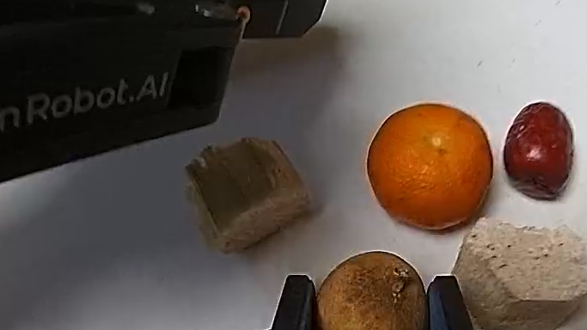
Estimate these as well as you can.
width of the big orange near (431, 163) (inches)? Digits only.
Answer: 1.2
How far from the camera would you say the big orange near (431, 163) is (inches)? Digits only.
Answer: 5.0
